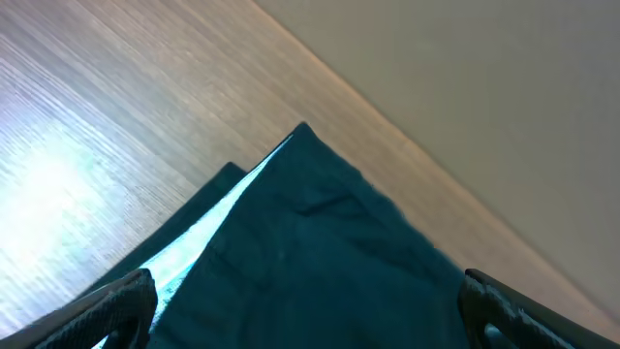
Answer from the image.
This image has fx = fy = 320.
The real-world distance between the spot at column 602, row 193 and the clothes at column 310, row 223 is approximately 0.302 meters.
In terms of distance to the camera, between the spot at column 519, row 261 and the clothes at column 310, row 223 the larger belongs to the spot at column 519, row 261.
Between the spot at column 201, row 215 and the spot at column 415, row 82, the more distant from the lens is the spot at column 415, row 82.
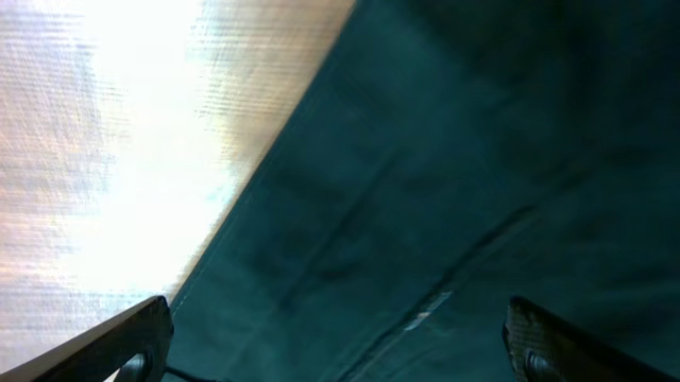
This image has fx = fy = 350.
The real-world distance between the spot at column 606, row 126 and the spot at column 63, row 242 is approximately 0.213 meters.
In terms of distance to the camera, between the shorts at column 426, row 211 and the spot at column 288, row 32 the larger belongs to the shorts at column 426, row 211.
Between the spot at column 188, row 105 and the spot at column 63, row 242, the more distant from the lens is the spot at column 63, row 242.
